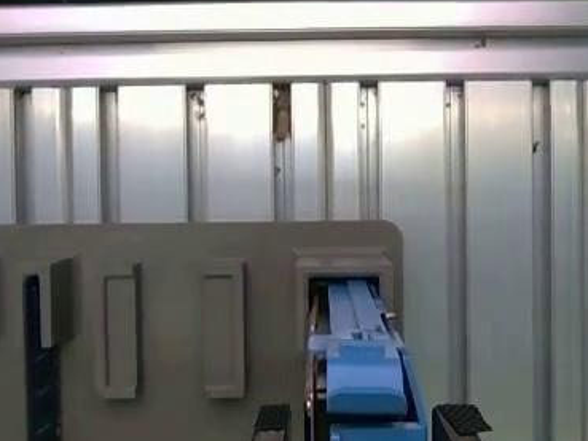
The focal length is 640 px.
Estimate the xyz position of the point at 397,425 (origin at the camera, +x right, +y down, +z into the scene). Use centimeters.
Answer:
(2.2, 4.4, 13.7)

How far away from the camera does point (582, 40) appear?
282mm

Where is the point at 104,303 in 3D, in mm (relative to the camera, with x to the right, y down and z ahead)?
(-82, 36, 281)

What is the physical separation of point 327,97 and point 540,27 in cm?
10.3

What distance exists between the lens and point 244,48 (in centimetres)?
29.0

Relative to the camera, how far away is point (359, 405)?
0.449ft

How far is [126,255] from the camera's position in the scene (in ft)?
0.941

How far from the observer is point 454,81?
0.943 ft

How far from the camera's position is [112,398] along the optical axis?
0.291 meters

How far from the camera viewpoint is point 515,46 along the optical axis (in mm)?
284

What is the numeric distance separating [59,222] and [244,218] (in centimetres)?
8.5

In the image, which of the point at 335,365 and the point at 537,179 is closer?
the point at 335,365

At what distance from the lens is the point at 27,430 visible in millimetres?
266

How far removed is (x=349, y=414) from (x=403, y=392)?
1.3 cm

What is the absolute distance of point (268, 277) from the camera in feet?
0.933

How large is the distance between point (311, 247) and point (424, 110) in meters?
0.082

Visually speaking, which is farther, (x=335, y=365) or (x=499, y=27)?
(x=499, y=27)

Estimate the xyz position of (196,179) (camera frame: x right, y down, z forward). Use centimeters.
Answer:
(-4.5, -1.9, 29.5)

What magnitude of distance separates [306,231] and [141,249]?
2.92 inches

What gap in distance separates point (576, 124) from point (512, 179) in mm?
39
